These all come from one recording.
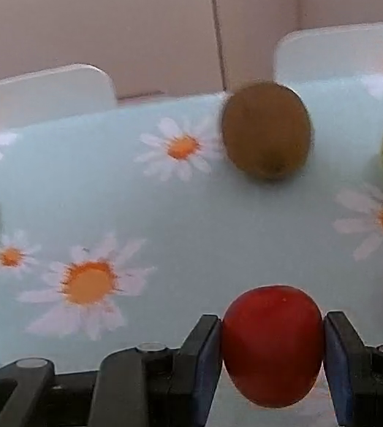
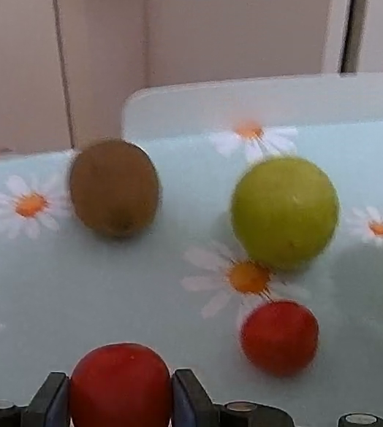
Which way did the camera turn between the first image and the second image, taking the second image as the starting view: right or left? left
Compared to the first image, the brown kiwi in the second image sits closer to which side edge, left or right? left
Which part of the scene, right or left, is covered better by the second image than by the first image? right
